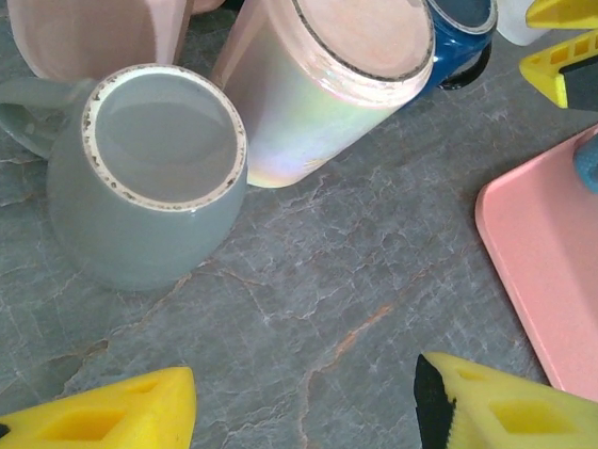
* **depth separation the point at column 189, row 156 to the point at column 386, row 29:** 0.034 metres.
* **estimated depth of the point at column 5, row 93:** 0.161 metres.
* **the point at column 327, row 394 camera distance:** 0.248 metres.
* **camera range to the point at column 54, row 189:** 0.149 metres.
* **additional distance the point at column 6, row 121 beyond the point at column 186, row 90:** 0.042 metres.
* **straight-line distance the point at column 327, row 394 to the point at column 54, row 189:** 0.183 metres.
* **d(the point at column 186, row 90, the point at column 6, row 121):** 0.101 metres.
